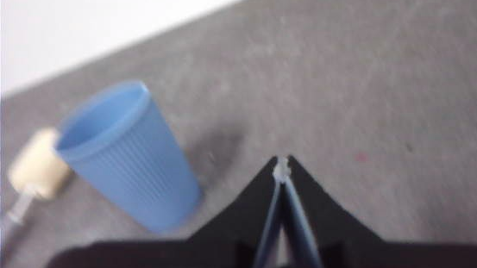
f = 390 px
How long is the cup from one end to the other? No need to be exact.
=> Roughly 128 millimeters.
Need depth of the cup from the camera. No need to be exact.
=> Roughly 283 millimeters.
